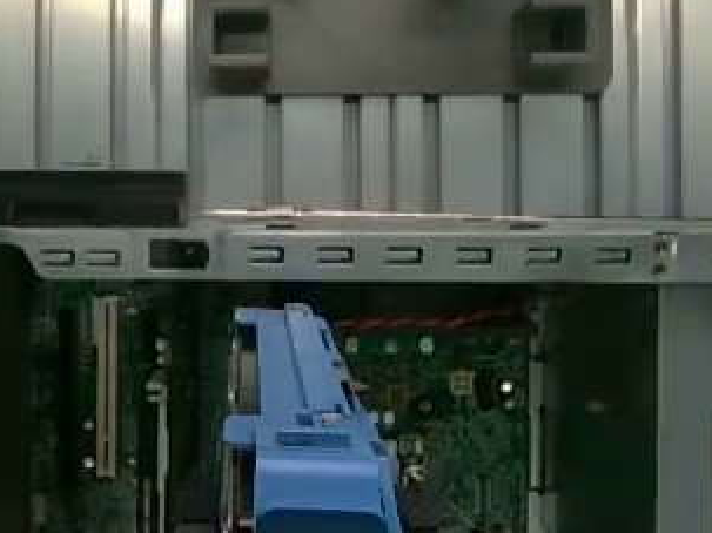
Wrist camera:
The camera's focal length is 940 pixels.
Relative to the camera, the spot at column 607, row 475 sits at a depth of 15.2 in.
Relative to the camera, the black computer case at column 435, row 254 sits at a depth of 12.0 in.
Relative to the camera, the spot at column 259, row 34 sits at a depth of 17.2 in.
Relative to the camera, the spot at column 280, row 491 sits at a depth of 5.3 in.
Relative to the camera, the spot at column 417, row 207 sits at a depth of 18.7 in.
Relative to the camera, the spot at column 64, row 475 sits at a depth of 18.1 in.
